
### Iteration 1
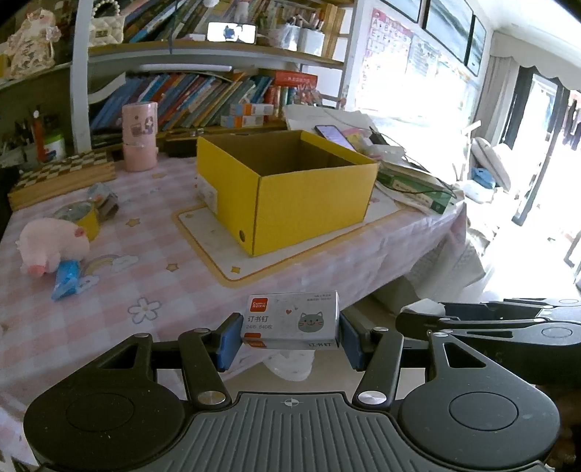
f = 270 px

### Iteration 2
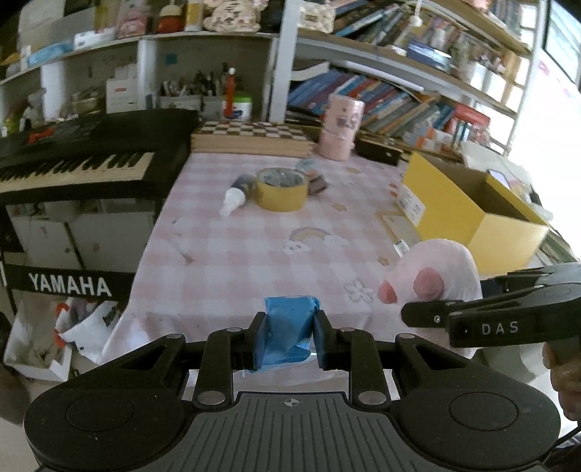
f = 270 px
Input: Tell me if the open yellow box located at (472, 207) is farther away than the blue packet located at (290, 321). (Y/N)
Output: Y.
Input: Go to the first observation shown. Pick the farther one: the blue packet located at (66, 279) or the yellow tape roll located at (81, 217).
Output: yellow tape roll
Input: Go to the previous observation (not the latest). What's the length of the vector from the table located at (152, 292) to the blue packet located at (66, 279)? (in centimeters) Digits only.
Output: 12.1
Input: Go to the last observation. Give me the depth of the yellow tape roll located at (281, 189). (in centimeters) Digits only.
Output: 42.5
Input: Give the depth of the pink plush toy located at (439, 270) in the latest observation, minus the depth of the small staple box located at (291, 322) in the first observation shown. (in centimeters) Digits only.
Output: 3.3
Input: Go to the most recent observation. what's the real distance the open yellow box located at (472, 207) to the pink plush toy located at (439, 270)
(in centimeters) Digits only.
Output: 22.9
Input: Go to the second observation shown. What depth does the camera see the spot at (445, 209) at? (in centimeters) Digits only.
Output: 38.5
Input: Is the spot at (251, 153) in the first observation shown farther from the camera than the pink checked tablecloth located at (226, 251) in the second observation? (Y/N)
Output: Y.
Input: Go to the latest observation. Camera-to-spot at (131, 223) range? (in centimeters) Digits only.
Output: 92.4
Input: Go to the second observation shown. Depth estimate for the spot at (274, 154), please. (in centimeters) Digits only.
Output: 63.7
